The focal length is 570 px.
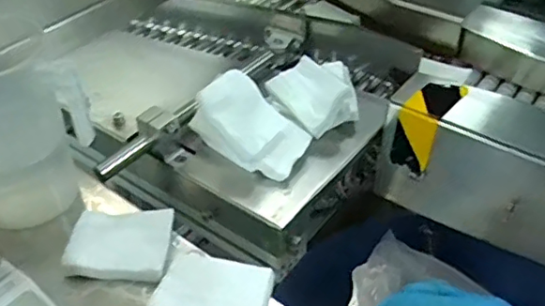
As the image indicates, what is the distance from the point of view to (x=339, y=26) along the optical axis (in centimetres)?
79.7

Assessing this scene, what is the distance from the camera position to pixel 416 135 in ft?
2.20

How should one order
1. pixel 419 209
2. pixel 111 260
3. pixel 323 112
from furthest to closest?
pixel 419 209 > pixel 323 112 > pixel 111 260

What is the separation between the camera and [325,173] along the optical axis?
0.66m

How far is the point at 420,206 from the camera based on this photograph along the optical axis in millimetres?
725

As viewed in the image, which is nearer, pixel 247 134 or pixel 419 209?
pixel 247 134

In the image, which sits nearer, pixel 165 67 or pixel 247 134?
pixel 247 134

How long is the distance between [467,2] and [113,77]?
27.01 inches

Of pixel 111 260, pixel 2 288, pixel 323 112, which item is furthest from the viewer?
pixel 323 112

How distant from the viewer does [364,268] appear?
0.88 m

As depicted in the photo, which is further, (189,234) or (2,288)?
(189,234)

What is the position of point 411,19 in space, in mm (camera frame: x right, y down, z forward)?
(206, -199, 842)

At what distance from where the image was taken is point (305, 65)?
690 millimetres

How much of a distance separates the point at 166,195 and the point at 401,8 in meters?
0.44

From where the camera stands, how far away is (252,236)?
0.62 metres

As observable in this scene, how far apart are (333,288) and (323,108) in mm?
350

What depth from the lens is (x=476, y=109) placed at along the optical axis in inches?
26.51

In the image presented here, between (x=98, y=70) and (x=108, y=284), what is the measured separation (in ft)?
1.16

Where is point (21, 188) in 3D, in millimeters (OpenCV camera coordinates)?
(-233, 33, 535)

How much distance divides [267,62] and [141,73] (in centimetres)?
17.3

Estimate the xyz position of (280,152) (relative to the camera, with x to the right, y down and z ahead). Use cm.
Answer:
(0.9, -0.1, 63.1)

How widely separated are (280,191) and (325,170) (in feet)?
0.22

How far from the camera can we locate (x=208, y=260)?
51.6 cm
